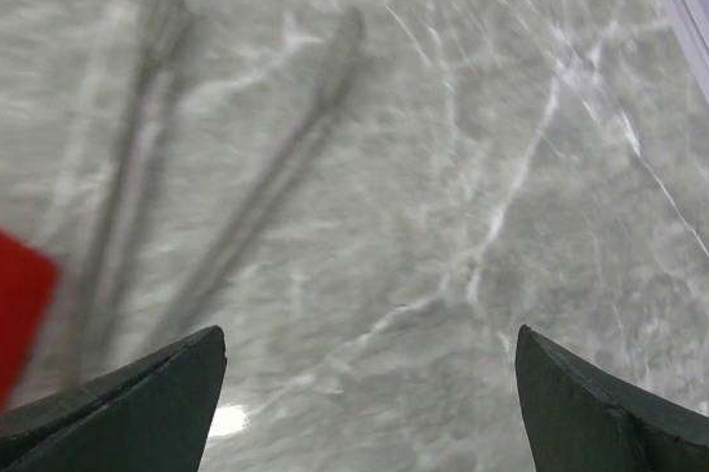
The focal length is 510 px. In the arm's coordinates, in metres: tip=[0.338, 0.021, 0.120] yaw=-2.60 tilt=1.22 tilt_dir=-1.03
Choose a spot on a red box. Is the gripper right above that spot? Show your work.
Red box: at (9, 279)
Going straight down, the gripper lands at: (375, 392)
Error right in the picture ≈ -0.174 m
Error up in the picture ≈ 0.047 m
Picture right, in the arm's axes = (cos(yaw), sin(yaw)) = (cos(-2.60), sin(-2.60)) = (-0.857, -0.516)
Picture up, in the arm's axes = (-sin(yaw), cos(yaw)) = (0.516, -0.857)
Move = error right × picture right + error up × picture up = -0.174 × (-0.857, -0.516) + 0.047 × (0.516, -0.857) = (0.173, 0.050) m
Goal = tip + move = (0.338, 0.021) + (0.173, 0.050) = (0.511, 0.071) m
Distance to move = √(0.173² + 0.050²) = 0.180 m
Lined up (within 0.02 m)? 0.180 ≥ 0.02, so no
